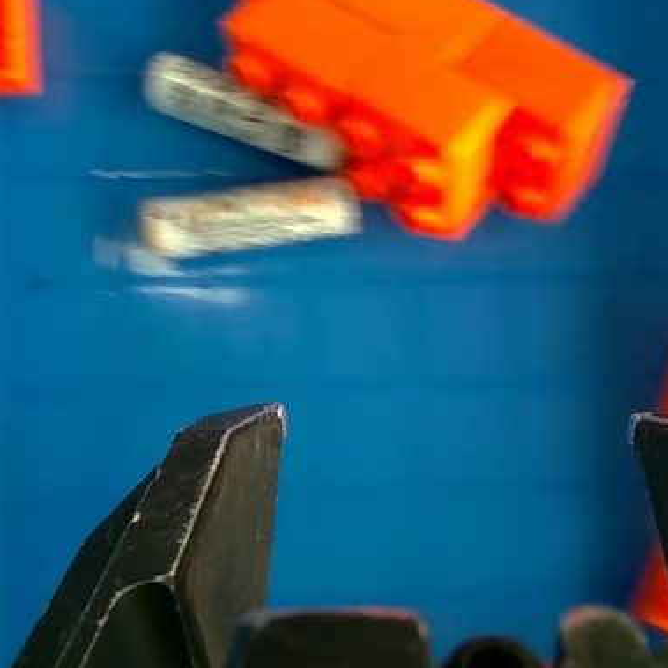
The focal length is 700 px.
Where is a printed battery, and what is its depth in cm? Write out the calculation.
Position in the image: (316, 208)
Edges: (141, 232), (358, 202)
Apparent span = √((358 - 141)² + (232 - 202)²) = 219 px
True span ≈ 5.3 cm
Distance = focal length · true span / apparent span = 700 · 5.3 / 219 = 16.9 cm
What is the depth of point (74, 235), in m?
0.169
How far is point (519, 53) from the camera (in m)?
0.150
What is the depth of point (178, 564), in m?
0.063
